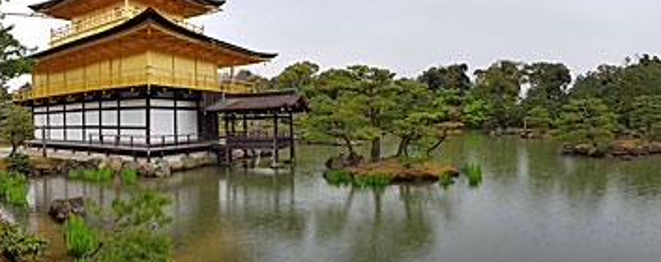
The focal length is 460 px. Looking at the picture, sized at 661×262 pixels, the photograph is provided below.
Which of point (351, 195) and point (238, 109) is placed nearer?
point (351, 195)

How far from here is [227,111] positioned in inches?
745

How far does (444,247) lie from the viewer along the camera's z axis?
7.94m

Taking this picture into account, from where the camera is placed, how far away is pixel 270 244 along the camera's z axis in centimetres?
830

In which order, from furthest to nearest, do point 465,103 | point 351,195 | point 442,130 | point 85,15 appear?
point 465,103 → point 85,15 → point 442,130 → point 351,195

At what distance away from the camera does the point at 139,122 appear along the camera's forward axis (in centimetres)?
1848

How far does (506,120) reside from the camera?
4197 centimetres

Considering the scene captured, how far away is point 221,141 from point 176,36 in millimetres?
4902

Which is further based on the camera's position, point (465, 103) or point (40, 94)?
point (465, 103)

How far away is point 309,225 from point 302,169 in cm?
874

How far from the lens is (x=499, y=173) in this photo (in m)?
16.7

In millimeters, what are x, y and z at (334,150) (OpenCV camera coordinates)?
(306, 1160, 27553)

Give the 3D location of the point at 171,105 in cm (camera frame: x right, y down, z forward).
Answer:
(-631, -102, 1899)

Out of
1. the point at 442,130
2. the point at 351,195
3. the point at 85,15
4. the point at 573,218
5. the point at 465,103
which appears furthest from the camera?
the point at 465,103

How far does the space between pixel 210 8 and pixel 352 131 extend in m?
10.8

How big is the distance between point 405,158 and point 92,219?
9.19 metres

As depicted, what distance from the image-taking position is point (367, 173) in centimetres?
1488

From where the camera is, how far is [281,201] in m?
12.1

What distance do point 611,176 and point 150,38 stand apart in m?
17.2

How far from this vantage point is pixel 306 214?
10.6 metres

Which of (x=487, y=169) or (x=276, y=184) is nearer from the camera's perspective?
(x=276, y=184)

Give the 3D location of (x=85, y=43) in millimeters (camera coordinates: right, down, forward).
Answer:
(-9655, -3467, 18978)

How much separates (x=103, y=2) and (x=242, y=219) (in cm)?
1580
